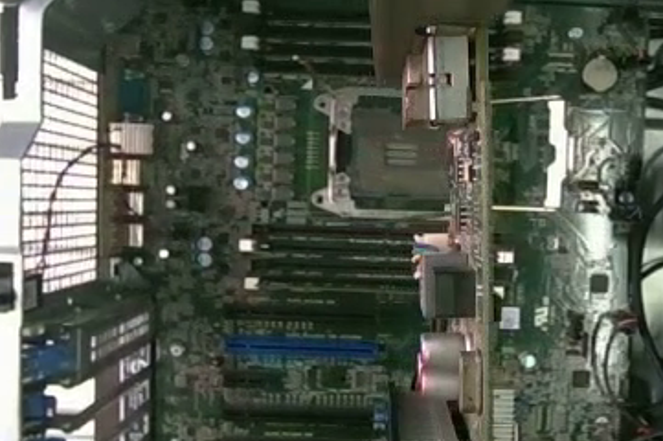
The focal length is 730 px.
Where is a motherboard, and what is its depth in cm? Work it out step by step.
Location: (283, 225)
Opposite edges: (125, 262), (621, 262)
Size in the image = 621 - 125 = 496 px
Physical size ~ 29.1 cm
Distance = focal length * physical size / size in the image = 730 * 29.1 / 496 = 42.8 cm
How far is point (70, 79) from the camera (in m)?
0.344
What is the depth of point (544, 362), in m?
0.434
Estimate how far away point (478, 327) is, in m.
0.129
